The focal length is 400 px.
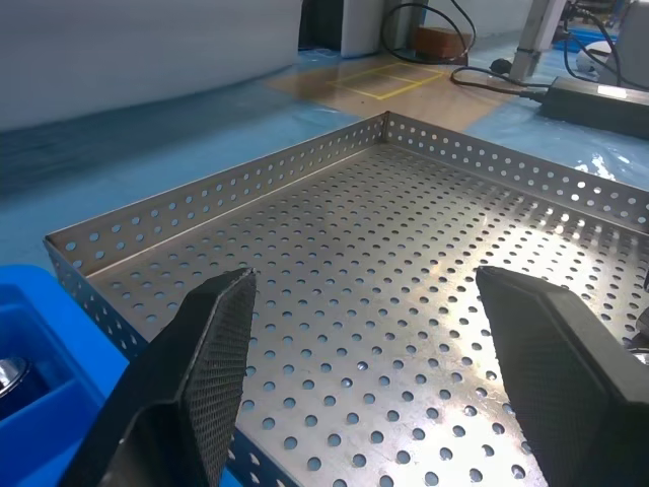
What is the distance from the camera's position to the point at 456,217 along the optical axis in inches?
14.34

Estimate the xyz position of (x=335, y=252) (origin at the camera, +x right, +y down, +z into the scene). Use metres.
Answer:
(0.006, 0.005, 0.307)

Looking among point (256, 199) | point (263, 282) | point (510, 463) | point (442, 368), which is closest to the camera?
point (510, 463)

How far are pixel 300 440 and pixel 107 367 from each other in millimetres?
92

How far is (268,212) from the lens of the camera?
34.4cm

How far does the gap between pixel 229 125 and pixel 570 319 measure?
0.491m

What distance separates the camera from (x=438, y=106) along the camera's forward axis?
642 mm

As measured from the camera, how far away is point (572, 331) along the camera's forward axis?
0.224 ft

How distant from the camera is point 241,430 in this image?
0.152 meters

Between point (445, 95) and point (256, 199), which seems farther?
point (445, 95)

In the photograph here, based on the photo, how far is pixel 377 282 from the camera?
282mm

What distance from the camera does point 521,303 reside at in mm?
83

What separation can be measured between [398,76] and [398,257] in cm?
58.0

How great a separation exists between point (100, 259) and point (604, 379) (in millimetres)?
284

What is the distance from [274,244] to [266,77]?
483mm

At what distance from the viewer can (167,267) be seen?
278 millimetres

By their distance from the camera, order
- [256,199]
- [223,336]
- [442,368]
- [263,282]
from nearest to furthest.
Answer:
1. [223,336]
2. [442,368]
3. [263,282]
4. [256,199]

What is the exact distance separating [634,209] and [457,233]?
6.91 inches

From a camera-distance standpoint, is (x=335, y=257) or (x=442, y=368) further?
(x=335, y=257)

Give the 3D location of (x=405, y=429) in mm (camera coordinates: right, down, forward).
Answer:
(38, 90, 194)

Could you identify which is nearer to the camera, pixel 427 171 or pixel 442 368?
pixel 442 368

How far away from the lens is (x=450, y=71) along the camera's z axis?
859 millimetres

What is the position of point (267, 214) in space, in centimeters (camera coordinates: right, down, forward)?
(-5.1, -2.7, 34.1)
